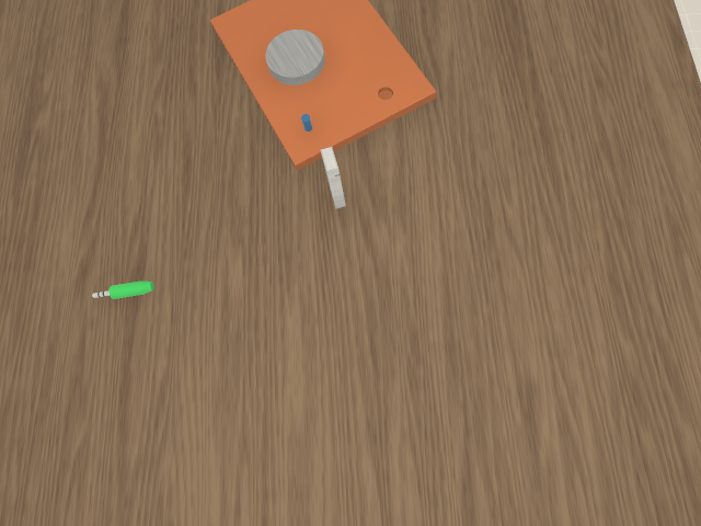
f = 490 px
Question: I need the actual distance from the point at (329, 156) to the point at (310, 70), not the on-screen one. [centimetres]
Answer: 10.7

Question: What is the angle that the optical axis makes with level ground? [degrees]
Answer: 71

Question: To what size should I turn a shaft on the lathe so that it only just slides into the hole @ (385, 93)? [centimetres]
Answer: 1.2

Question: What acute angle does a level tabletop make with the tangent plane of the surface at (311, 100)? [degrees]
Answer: 0

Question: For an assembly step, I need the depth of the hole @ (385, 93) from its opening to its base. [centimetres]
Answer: 0.4

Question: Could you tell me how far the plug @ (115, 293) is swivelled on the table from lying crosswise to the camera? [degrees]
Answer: 8

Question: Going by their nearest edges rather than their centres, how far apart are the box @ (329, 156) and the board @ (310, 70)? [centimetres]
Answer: 2.7

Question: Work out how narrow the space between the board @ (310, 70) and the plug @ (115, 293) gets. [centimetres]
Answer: 13.0

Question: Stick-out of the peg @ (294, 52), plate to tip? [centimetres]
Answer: 0.9

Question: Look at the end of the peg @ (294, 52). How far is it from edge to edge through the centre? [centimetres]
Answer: 4.5

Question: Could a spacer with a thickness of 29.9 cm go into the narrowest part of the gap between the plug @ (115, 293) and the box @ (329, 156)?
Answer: No.

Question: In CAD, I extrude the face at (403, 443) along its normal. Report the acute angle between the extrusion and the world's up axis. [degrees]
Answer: 0

